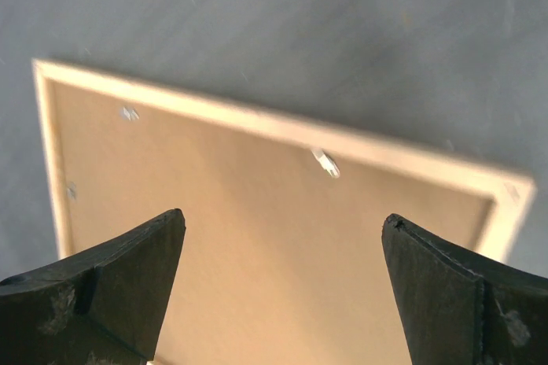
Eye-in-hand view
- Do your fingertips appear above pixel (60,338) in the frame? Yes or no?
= yes
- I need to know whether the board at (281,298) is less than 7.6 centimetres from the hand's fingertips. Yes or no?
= no
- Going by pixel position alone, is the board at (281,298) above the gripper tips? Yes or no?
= no
